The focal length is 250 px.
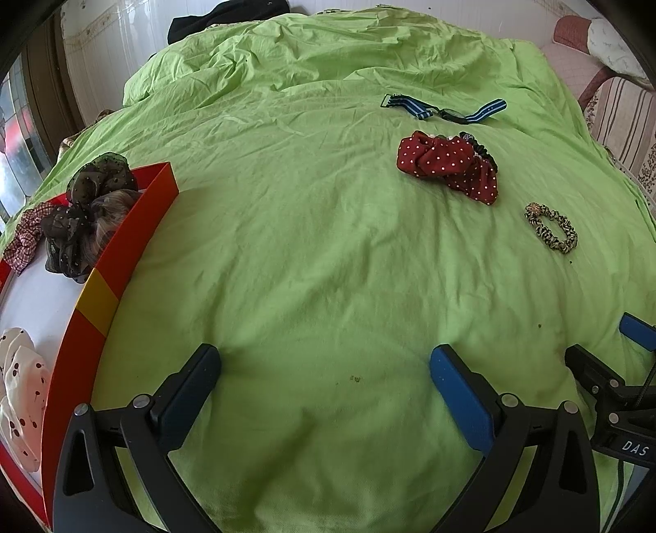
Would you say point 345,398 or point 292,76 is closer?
point 345,398

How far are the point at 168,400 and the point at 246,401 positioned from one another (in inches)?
1.27

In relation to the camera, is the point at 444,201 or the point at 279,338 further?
the point at 444,201

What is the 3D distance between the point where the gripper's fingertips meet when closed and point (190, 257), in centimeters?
9.2

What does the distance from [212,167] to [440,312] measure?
0.214 metres

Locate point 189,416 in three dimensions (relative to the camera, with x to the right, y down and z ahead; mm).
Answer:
(-48, 50, 69)

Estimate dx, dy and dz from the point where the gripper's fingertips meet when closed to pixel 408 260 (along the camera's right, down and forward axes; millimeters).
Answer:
(45, -42, 0)

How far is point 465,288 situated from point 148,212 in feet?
0.670

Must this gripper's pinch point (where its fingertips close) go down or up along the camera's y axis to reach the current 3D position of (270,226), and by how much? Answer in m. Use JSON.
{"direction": "up", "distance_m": 0.063}

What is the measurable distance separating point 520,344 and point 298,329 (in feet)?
0.375

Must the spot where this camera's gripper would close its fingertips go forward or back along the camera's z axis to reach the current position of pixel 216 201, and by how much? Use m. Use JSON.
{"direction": "forward", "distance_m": 0.035}

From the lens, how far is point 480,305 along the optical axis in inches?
4.48

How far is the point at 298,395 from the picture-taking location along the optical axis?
0.089 metres

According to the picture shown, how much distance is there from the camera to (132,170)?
156 millimetres

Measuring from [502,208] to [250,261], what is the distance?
0.192 metres

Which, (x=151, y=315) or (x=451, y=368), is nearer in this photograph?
(x=451, y=368)

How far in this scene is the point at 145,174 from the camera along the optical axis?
0.527 feet

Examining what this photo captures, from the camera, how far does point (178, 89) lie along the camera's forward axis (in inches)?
12.29

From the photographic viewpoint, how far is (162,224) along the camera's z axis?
0.155 m

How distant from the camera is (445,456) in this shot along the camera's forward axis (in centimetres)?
6.9

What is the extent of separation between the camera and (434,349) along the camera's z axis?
9.5 cm

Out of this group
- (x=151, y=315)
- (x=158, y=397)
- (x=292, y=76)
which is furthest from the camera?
(x=292, y=76)

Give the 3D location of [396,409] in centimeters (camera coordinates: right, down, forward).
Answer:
(2.7, 5.2, 8.4)

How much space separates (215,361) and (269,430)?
0.035 m

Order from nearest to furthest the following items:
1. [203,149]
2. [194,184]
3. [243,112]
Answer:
[194,184]
[203,149]
[243,112]

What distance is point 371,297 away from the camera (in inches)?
4.63

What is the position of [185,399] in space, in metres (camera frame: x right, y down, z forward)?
(-0.048, 0.043, 0.069)
